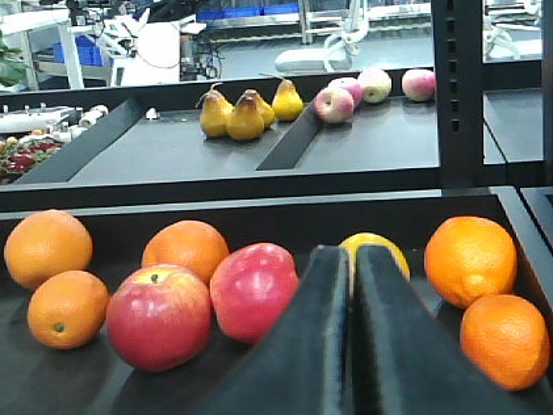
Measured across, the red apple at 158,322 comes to 9.0 centimetres.
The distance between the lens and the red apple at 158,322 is 57.2 centimetres.
